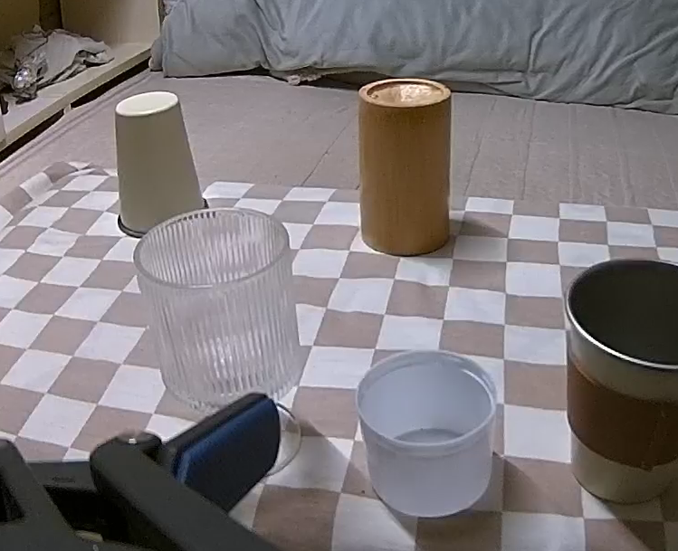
Check whether the distance from the camera to the brown cylinder cup seen at (402, 165) is below 100 centimetres.
yep
Looking from the camera, how much further away is the beige cup seen at (155, 160) than the brown sleeve seen at (639, 422)? A rough figure will do. Answer in a sentence.
Relative to the camera, the beige cup seen at (155, 160) is deeper than the brown sleeve seen at (639, 422) by 28 centimetres.
Tell me the distance between the beige cup seen at (155, 160) and the point at (459, 447). A rough figure will do. Answer in a sentence.
The distance of the beige cup seen at (155, 160) from the point at (459, 447) is about 37 centimetres.
How far is the point at (541, 91) to the brown cylinder cup seen at (402, 165)? A rough figure will do. Answer in a sentence.
The brown cylinder cup seen at (402, 165) lies at a distance from the point at (541, 91) of about 69 centimetres.
Checking: how far is the point at (211, 537) from my camera right now? A rough figure will do. Answer in a sentence.
The point at (211, 537) has a depth from the camera of 7 centimetres.
camera to the point at (513, 56) distance pls
A rough figure will do. Answer in a sentence.
The point at (513, 56) lies at roughly 105 centimetres from the camera.
Of the point at (497, 341) and the point at (459, 447), which has the smaller depth? Answer in a sentence.
From the camera's viewpoint, the closer of the point at (497, 341) and the point at (459, 447) is the point at (459, 447).
Less than 60 centimetres between the lens and the point at (298, 37)?
nope
